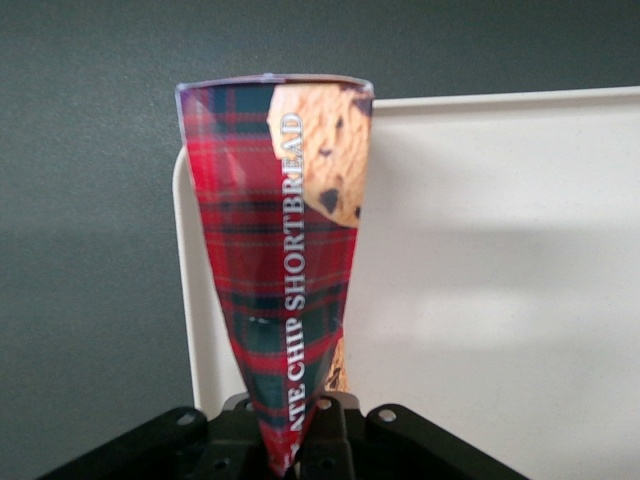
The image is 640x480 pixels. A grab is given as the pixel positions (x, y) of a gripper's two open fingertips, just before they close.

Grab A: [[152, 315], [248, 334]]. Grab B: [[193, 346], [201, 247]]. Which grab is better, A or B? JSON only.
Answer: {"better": "A", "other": "too_narrow"}

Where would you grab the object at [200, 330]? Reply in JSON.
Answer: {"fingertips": [[148, 305], [246, 290]]}

